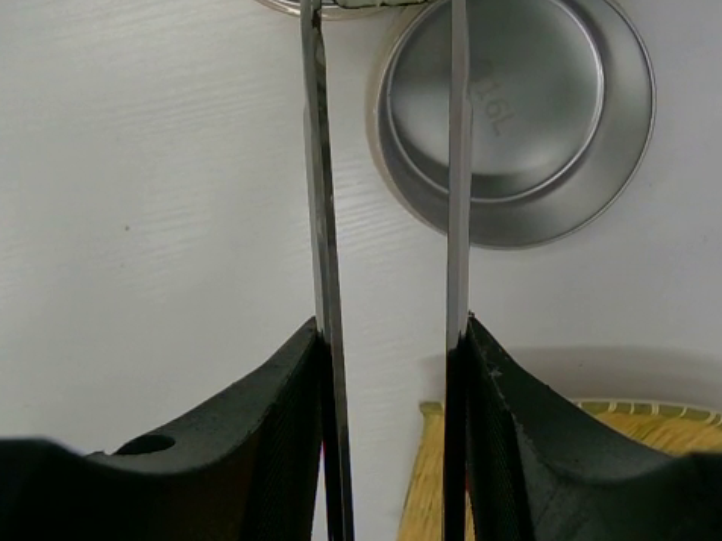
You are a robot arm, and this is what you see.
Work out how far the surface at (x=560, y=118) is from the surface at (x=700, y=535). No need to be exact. 0.26 m
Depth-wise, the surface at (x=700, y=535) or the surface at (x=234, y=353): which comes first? the surface at (x=700, y=535)
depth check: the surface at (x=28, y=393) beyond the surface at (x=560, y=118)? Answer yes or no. yes
